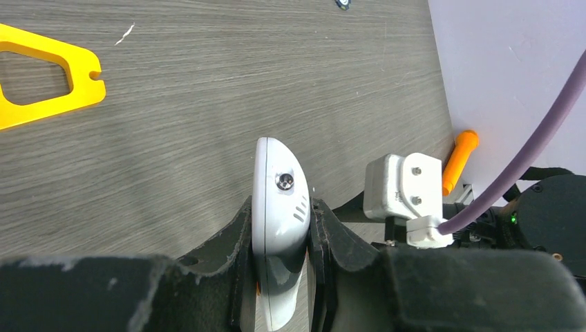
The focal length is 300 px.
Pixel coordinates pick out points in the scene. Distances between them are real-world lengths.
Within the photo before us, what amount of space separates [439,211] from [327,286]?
0.145 meters

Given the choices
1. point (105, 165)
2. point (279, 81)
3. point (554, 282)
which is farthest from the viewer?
point (279, 81)

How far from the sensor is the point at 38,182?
0.612 ft

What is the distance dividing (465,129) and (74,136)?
0.779 metres

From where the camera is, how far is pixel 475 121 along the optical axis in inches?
27.81

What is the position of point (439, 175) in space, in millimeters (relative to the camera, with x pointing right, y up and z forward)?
(96, -6, 195)

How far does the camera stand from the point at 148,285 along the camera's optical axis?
0.105ft

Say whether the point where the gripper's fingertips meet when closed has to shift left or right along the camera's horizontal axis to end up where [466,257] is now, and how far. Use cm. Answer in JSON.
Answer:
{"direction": "right", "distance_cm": 2.4}

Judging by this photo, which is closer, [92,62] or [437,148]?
[92,62]

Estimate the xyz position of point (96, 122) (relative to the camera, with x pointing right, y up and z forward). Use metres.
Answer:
(-0.140, 0.032, 0.211)

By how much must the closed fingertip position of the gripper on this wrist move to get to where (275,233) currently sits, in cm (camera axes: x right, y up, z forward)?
(-0.3, -0.4, -4.8)

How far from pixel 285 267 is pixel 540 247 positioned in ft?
0.501

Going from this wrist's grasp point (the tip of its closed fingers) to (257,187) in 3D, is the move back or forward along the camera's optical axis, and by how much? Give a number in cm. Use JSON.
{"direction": "back", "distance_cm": 4.4}

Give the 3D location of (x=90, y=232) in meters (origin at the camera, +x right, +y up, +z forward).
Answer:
(-0.139, -0.045, 0.203)

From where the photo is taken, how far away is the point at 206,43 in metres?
0.277

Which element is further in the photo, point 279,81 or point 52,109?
point 279,81

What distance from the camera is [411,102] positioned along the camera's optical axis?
1.864ft

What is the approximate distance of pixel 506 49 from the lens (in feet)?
2.049

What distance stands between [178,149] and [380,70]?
0.375 meters

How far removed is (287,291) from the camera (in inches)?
4.62

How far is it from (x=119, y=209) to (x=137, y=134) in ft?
0.189

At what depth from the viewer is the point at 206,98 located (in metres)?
0.272

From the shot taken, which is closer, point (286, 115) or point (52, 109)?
point (52, 109)

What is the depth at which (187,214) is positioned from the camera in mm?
251

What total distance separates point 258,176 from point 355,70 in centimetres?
38.4

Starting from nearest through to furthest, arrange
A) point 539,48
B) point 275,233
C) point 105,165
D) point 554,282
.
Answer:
1. point 554,282
2. point 275,233
3. point 105,165
4. point 539,48

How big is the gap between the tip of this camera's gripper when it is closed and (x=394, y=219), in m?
0.074
